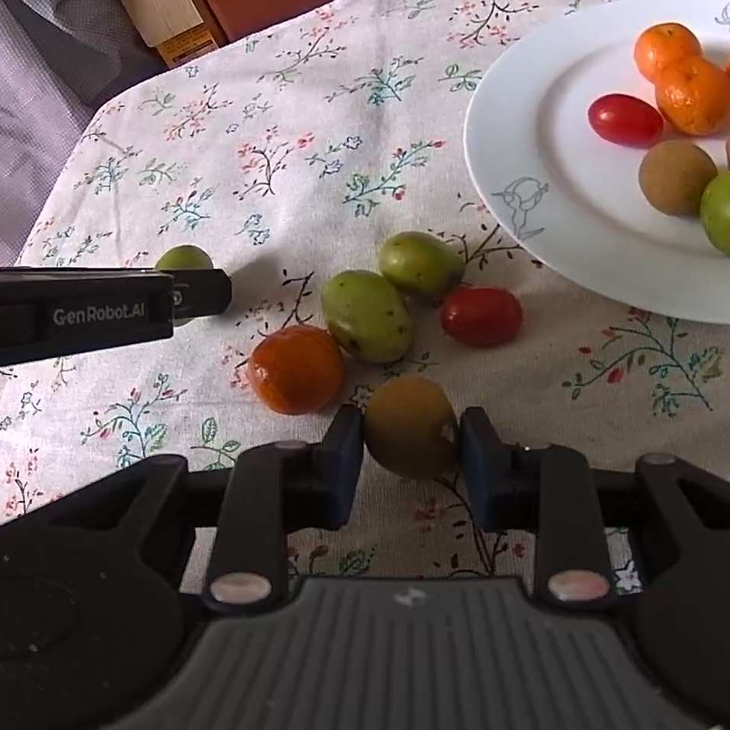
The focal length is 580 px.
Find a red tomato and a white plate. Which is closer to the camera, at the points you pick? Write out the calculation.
Red tomato: pixel (482, 317), depth ≈ 18.4 cm
White plate: pixel (560, 189), depth ≈ 21.1 cm
Compare the depths: 18.4 < 21.1
Answer: red tomato
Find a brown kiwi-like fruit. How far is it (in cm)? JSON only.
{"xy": [675, 171], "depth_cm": 17.9}
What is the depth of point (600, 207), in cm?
20.5
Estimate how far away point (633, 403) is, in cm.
16.3
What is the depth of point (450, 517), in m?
0.159
